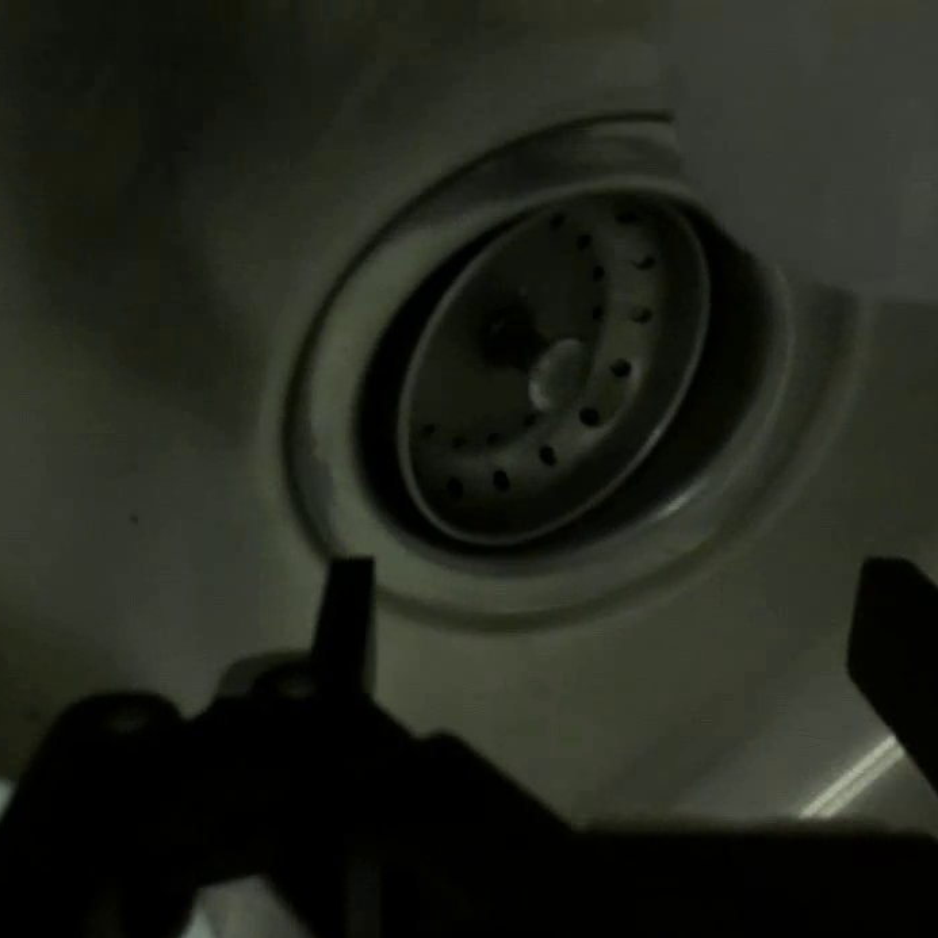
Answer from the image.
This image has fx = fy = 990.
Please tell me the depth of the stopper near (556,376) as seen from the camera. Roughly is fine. 0.19 m.
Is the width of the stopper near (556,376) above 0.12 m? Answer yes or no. No.
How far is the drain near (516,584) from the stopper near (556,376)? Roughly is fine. 0.05 m.
